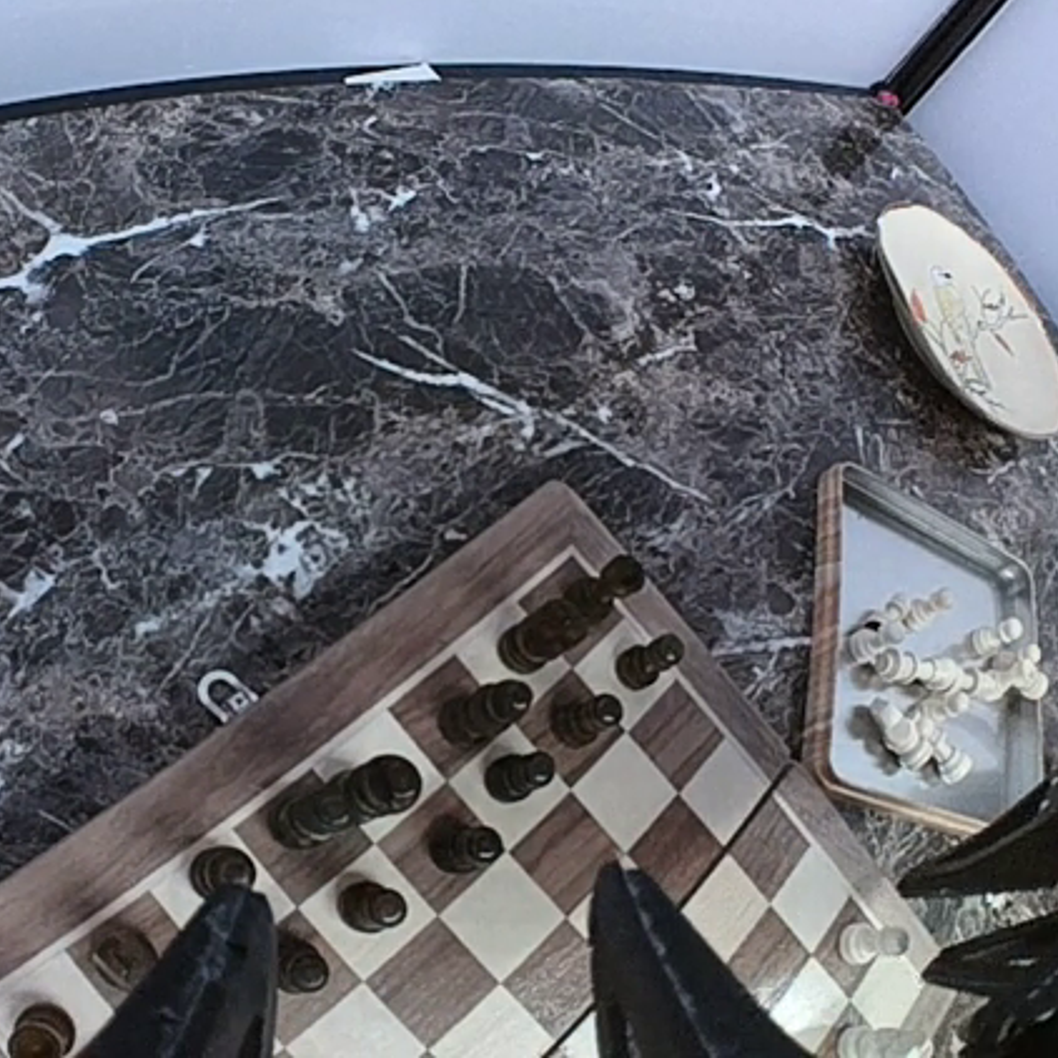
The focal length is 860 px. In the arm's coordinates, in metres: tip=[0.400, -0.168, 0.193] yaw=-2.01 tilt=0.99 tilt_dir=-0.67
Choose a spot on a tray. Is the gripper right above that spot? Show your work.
Tray: at (883, 545)
Spot straight below the gripper: (244, 914)
Gap right in the image ≈ 0.312 m
Gap up in the image ≈ 0.162 m
Image right, in the arm's axes = (cos(yaw), sin(yaw)) = (cos(-2.01), sin(-2.01)) = (-0.425, -0.905)
Image up, in the arm's axes = (-sin(yaw), cos(yaw)) = (0.905, -0.425)
Move = gap right × image right + gap up × image up = 0.312 × (-0.425, -0.905) + 0.162 × (0.905, -0.425) = (0.014, -0.351) m
Target = tip + move = (0.400, -0.168) + (0.014, -0.351) = (0.414, -0.519) m
Length of the move = √(0.014² + (-0.351)²) = 0.351 m
Lined up (within 0.02 m)? 0.351 ≥ 0.02, so no
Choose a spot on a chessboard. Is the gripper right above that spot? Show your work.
Chessboard: at (690, 793)
Spot straight below the gripper: (244, 914)
Gap right in the image ≈ 0.149 m
Gap up in the image ≈ 0.038 m
Image right, in the arm's axes = (cos(yaw), sin(yaw)) = (cos(-2.01), sin(-2.01)) = (-0.425, -0.905)
Image up, in the arm's axes = (-sin(yaw), cos(yaw)) = (0.905, -0.425)
Move = gap right × image right + gap up × image up = 0.149 × (-0.425, -0.905) + 0.038 × (0.905, -0.425) = (-0.029, -0.151) m
Target = tip + move = (0.400, -0.168) + (-0.029, -0.151) = (0.371, -0.319) m
Length of the move = √((-0.029)² + (-0.151)²) = 0.154 m
Lined up (within 0.02 m)? 0.154 ≥ 0.02, so no
